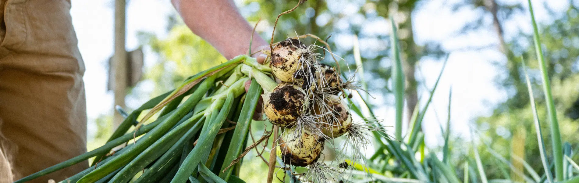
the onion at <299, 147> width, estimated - 6.8 cm
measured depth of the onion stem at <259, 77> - 78.1 cm
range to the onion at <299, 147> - 71.7 cm
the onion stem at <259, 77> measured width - 1.8 cm
